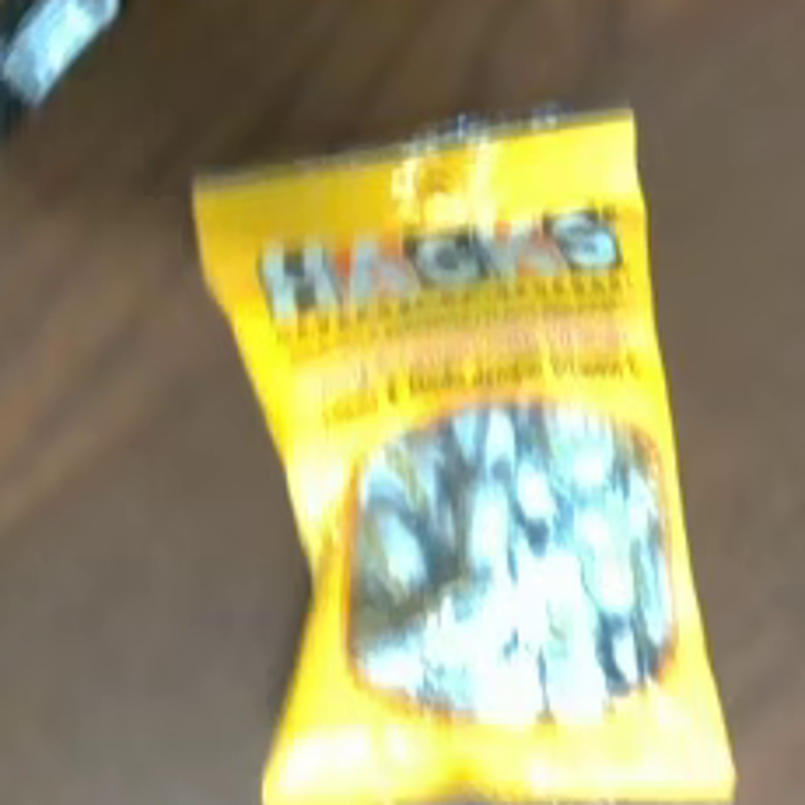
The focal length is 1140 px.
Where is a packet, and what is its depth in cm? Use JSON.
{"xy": [428, 267], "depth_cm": 27.2}
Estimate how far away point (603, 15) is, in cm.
29.6
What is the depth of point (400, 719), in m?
0.27
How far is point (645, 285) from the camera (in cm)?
27.8
